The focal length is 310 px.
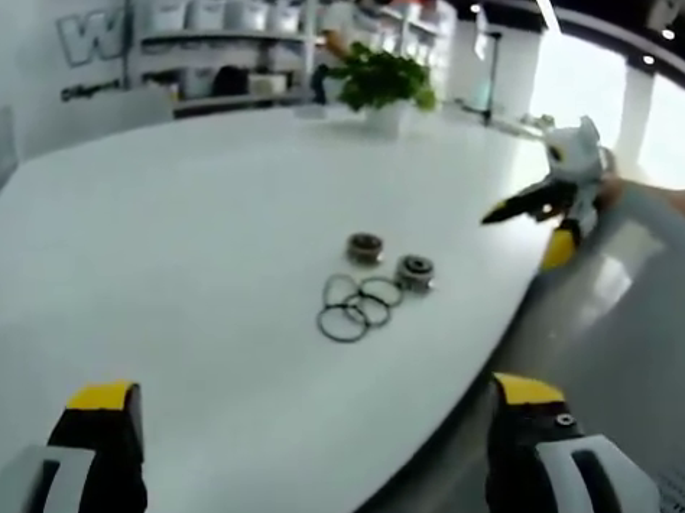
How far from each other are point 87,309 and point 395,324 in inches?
11.38

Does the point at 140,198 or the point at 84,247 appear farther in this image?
the point at 140,198

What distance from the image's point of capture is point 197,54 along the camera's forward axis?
2016 millimetres

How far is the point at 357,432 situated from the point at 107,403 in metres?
0.155

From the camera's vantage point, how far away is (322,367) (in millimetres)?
220

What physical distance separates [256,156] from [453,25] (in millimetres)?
5203

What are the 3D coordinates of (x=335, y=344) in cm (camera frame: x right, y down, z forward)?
(-0.4, 7.1, 24.0)

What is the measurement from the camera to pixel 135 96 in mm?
917

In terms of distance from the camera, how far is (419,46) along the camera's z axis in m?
3.509

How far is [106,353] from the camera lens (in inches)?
7.26

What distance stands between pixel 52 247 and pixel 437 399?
0.471 metres

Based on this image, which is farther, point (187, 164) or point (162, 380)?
point (187, 164)

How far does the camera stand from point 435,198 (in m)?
0.528

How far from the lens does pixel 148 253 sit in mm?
298

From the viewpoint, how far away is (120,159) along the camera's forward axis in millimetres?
560

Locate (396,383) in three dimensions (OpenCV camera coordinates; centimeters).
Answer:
(4.2, 9.5, 21.5)

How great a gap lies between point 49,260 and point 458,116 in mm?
2312

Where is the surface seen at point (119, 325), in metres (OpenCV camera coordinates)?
(-0.190, 0.063, 0.210)

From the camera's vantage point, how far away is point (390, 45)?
3157 millimetres

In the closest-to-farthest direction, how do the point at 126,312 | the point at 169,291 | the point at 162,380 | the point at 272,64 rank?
the point at 162,380, the point at 126,312, the point at 169,291, the point at 272,64

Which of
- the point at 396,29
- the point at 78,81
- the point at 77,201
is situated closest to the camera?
the point at 77,201

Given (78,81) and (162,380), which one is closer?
(162,380)

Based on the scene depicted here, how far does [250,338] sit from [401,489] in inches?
6.33
